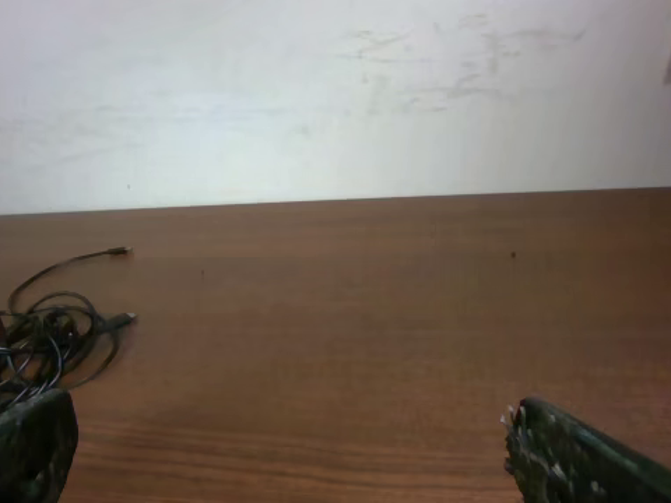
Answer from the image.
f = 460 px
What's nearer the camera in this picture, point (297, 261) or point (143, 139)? point (297, 261)
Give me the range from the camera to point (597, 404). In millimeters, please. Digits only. 309
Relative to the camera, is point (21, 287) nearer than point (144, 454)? no
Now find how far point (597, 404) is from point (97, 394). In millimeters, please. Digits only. 354
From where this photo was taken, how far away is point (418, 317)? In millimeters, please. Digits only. 397
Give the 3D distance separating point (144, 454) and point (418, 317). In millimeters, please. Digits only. 237
